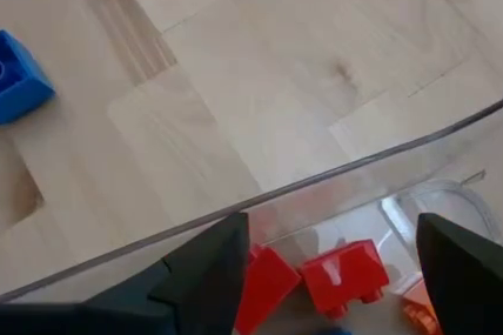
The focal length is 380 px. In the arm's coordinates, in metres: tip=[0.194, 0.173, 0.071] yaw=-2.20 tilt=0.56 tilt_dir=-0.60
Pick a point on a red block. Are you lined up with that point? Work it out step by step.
Red block: pixel (346, 276)
Where the gripper would land: (321, 231)
Offset right in the image ≈ 0.009 m
Offset up in the image ≈ -0.019 m
Image right, in the arm's axes = (cos(yaw), sin(yaw)) = (cos(-2.20), sin(-2.20)) = (-0.589, -0.808)
Image up, in the arm's axes = (-sin(yaw), cos(yaw)) = (0.808, -0.589)
Move = offset right × image right + offset up × image up = 0.009 × (-0.589, -0.808) + (-0.019) × (0.808, -0.589) = (-0.021, 0.004) m
Goal = tip + move = (0.194, 0.173) + (-0.021, 0.004) = (0.173, 0.177) m
Length of the move = √((-0.021)² + 0.004²) = 0.021 m
Lined up (within 0.02 m)? 0.021 ≥ 0.02, so no
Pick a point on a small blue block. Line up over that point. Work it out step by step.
Small blue block: pixel (4, 86)
Where the gripper would land: (321, 231)
Offset right in the image ≈ -0.157 m
Offset up in the image ≈ 0.069 m
Image right, in the arm's axes = (cos(yaw), sin(yaw)) = (cos(-2.20), sin(-2.20)) = (-0.589, -0.808)
Image up, in the arm's axes = (-sin(yaw), cos(yaw)) = (0.808, -0.589)
Move = offset right × image right + offset up × image up = -0.157 × (-0.589, -0.808) + 0.069 × (0.808, -0.589) = (0.148, 0.086) m
Goal = tip + move = (0.194, 0.173) + (0.148, 0.086) = (0.342, 0.259) m
Length of the move = √(0.148² + 0.086²) = 0.171 m
Lined up before moving (within 0.02 m)? 0.171 ≥ 0.02, so no
